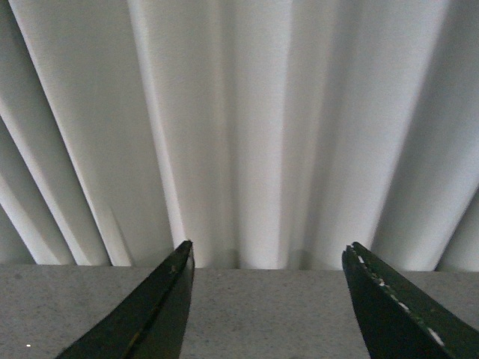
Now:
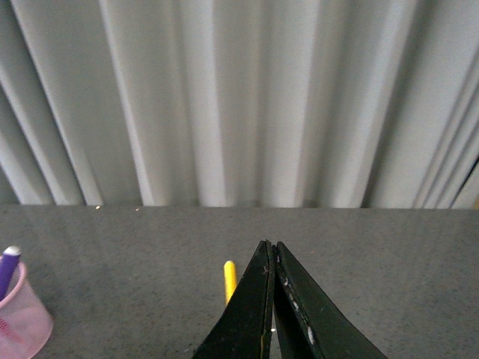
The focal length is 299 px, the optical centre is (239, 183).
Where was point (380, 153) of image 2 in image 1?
[467, 209]
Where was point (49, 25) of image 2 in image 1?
[70, 71]
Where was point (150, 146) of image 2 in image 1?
[191, 207]
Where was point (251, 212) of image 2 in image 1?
[307, 276]
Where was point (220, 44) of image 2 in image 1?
[290, 92]
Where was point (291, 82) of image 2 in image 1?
[375, 135]
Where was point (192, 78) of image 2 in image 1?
[248, 129]
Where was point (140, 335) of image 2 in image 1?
out of view
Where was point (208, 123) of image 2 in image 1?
[264, 181]
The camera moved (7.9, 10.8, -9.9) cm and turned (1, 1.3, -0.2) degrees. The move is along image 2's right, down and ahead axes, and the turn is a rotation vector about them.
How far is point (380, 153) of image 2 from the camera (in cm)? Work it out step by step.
In image 1: (467, 209)
Lens distortion: small
Without the rotation = (467, 209) rotated by (-1, -1.3, 0.2) degrees = (457, 215)
Shift in x = 457 − 380 = 77 px
Pixels from centre = 457 − 239 = 218 px
Depth = (focal length × move right − pixels from centre × move ahead) ÷ shift = (299 × 7.9 − 218 × (-9.9)) ÷ 77 = (2362.1 − (-2158.2)) ÷ 77 = 4520.3 ÷ 77 = 58.7 cm
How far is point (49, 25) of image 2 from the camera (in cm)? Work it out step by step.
In image 1: (70, 71)
Lens distortion: small
Without the rotation = (70, 71) rotated by (-1, -1.3, 0.2) degrees = (62, 75)
Shift in y = 75 − 25 = 50 px
Pixels from centre = 75 − 183 = -108 px
Depth = (focal length × move down − pixels from centre × move ahead) ÷ shift = (299 × 10.8 − (-108) × (-9.9)) ÷ 50 = (3229.2 − 1069.2) ÷ 50 = 2160 ÷ 50 = 43.2 cm
